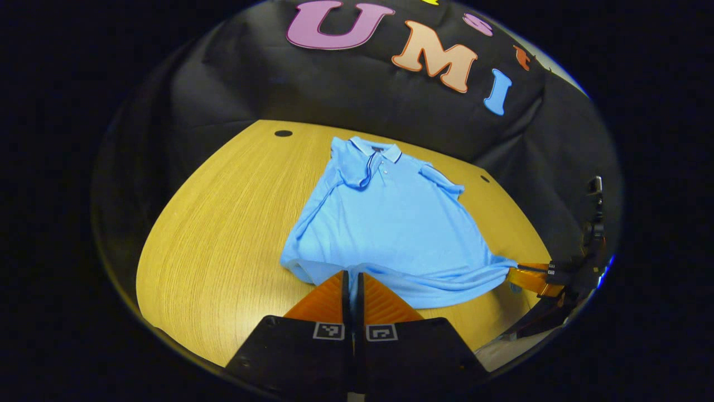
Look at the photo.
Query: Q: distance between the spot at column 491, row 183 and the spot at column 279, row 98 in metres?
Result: 0.854
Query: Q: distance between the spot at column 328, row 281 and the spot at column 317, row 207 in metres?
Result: 0.146
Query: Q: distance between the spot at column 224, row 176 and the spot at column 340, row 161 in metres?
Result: 0.239
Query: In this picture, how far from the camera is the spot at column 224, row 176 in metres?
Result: 0.260
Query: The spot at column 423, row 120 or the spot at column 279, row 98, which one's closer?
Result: spot at column 279, row 98
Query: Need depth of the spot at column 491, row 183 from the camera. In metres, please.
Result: 0.569
